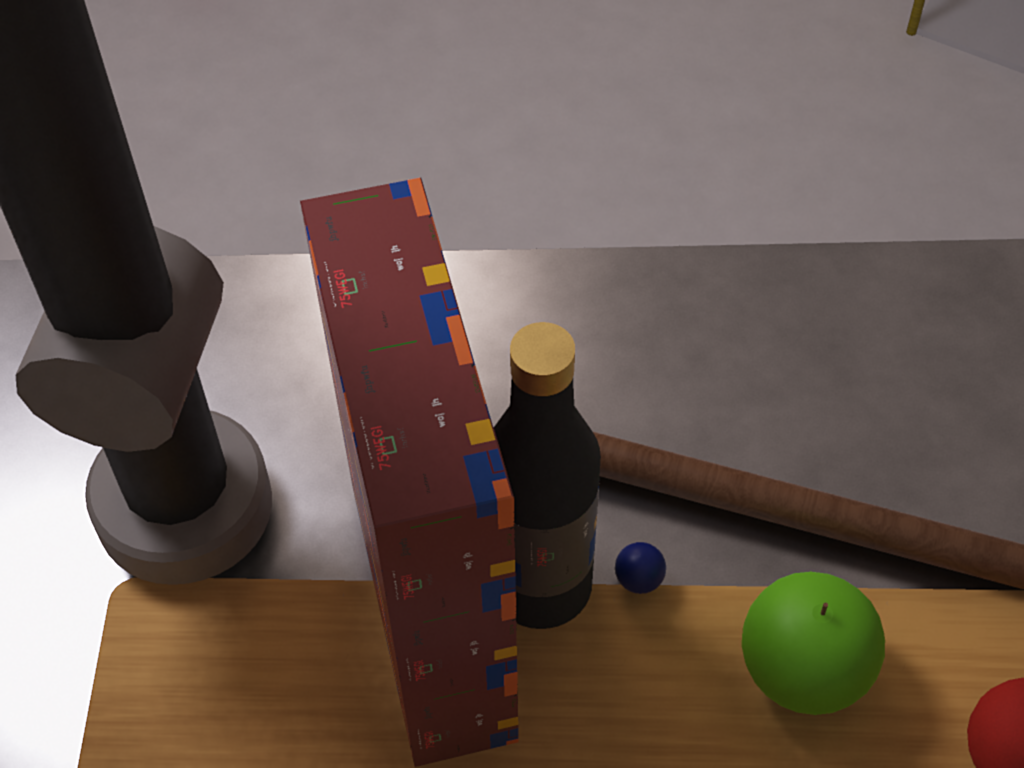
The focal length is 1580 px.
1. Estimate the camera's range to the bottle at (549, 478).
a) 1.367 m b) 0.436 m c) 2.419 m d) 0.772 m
d
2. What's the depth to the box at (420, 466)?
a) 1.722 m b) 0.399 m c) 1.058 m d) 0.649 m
d
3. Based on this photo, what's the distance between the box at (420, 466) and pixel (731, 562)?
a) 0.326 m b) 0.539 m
a
